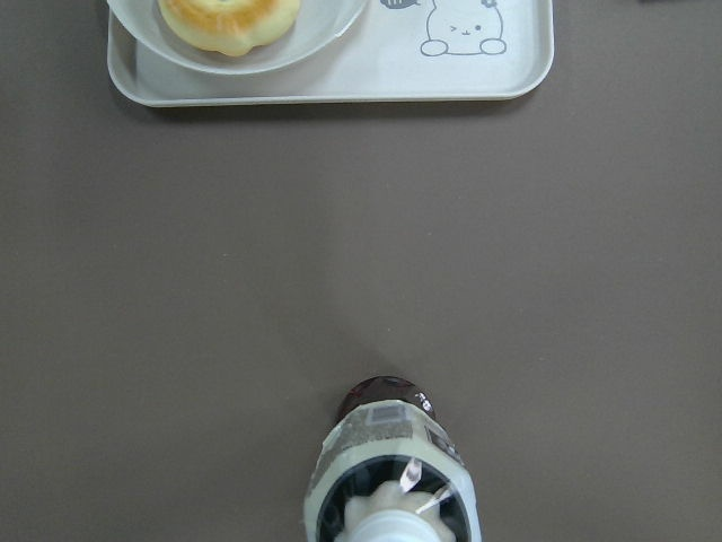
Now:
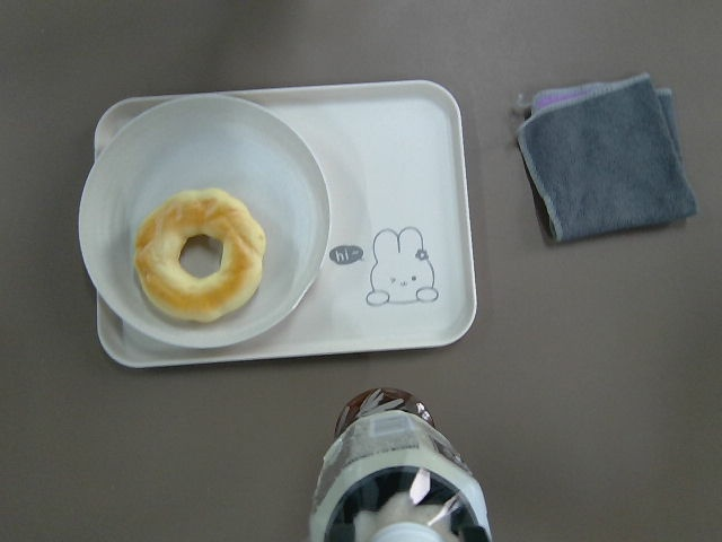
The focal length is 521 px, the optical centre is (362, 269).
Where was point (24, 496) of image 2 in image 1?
[13, 249]
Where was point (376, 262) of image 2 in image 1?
[434, 8]
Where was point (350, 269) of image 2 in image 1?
[403, 14]
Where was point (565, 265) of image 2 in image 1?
[661, 22]
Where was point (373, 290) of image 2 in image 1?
[430, 39]
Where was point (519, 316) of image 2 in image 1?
[602, 77]
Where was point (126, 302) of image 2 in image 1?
[142, 29]
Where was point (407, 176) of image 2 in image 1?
out of view
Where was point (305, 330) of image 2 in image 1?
[346, 79]
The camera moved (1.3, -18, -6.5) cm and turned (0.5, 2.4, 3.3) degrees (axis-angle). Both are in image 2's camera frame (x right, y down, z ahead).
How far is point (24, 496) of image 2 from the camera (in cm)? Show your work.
Match in image 1: (13, 249)
Lens distortion: small
Corrected for the turn = (13, 249) rotated by (-0.5, -2.4, -3.3) degrees = (-20, 274)
Shift in y = 274 - 496 = -222 px
Pixels from centre = 274 - 269 = 5 px
Depth = (focal length * move down - pixels from centre * move ahead) / shift = (521 * (-18) - 5 * (-6.5)) / (-222) = (-9378 - (-32.5)) / (-222) = -9345.5 / (-222) = 42.1 cm
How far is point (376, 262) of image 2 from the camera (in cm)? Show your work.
Match in image 1: (434, 8)
Lens distortion: small
Corrected for the turn = (434, 8) rotated by (-0.5, -2.4, -3.3) degrees = (397, 12)
Shift in y = 12 - 262 = -250 px
Pixels from centre = 12 - 269 = -257 px
Depth = (focal length * move down - pixels from centre * move ahead) / shift = (521 * (-18) - (-257) * (-6.5)) / (-250) = (-9378 - 1670.5) / (-250) = -11048.5 / (-250) = 44.2 cm
